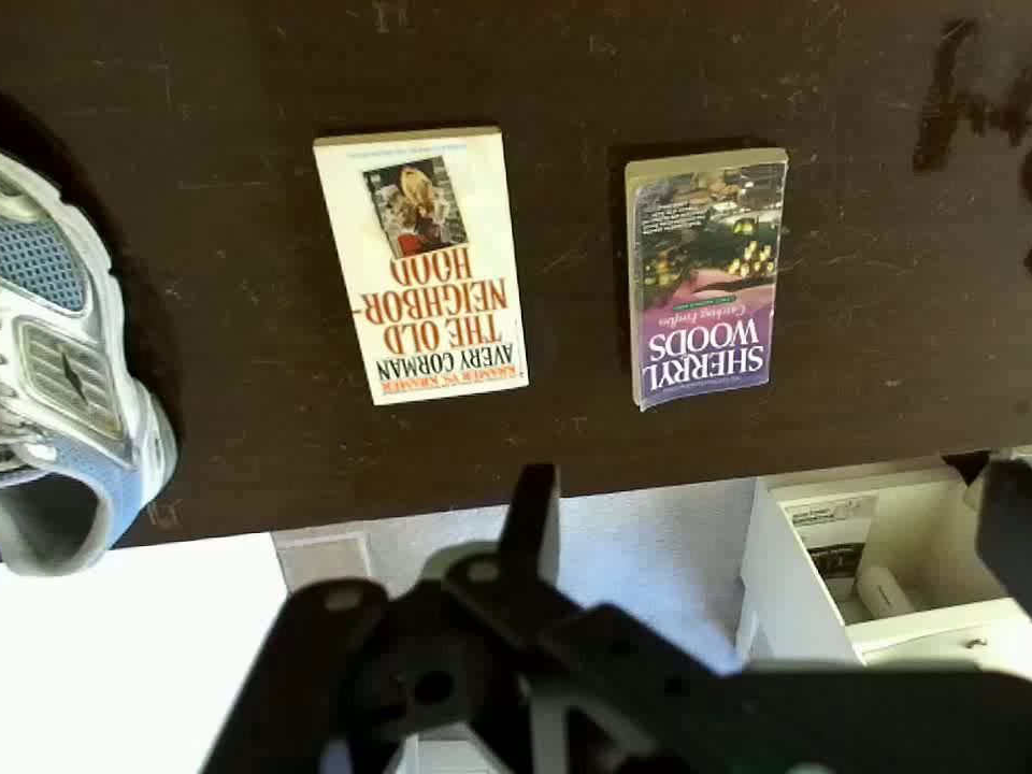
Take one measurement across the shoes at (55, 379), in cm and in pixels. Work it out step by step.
Real size ~ 23.8 cm
Endpoints: (55, 187), (55, 575)
Size in pixels = 575 - 187 = 388 px
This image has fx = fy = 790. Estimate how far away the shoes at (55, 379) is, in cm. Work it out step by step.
Distance from the camera = focal length * real size / size in pixels = 790 * 23.8 / 388 = 48.5 cm
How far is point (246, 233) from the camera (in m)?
0.481
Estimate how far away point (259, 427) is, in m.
0.554
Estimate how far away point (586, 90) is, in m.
0.476
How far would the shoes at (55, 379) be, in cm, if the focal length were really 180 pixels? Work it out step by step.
Distance from the camera = focal length * real size / size in pixels = 180 * 23.8 / 388 = 11.0 cm
